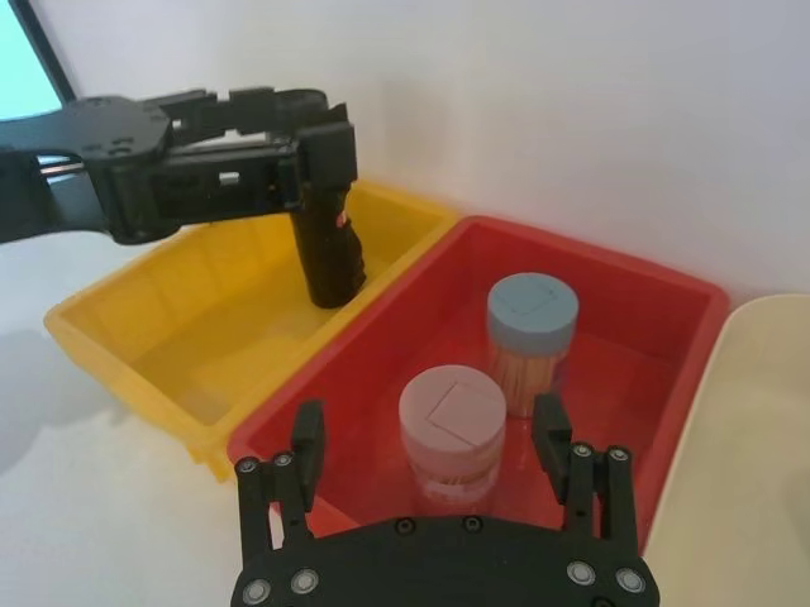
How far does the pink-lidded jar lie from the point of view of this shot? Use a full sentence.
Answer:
The pink-lidded jar is at a depth of 9.0 inches.
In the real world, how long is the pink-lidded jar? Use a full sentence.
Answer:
The actual length of the pink-lidded jar is close to 2.6 inches.
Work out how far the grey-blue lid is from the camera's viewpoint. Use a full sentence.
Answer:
The grey-blue lid is at a depth of 10.7 inches.
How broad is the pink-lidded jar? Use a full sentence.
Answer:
The true width of the pink-lidded jar is 1.8 inches.
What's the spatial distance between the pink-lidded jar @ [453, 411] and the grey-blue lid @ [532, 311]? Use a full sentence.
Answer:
Between the pink-lidded jar and the grey-blue lid, the distance is 3.1 inches.
